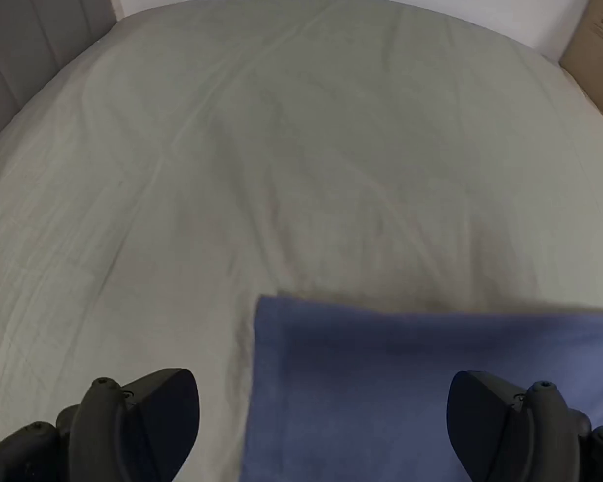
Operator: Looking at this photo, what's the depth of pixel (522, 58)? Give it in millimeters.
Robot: 451mm
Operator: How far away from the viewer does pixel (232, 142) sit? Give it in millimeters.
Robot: 240mm
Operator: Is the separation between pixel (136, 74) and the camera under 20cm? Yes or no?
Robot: no
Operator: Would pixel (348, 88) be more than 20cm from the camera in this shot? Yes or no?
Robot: yes
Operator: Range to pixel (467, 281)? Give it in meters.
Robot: 0.175m
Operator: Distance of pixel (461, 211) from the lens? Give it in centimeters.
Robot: 20.5cm
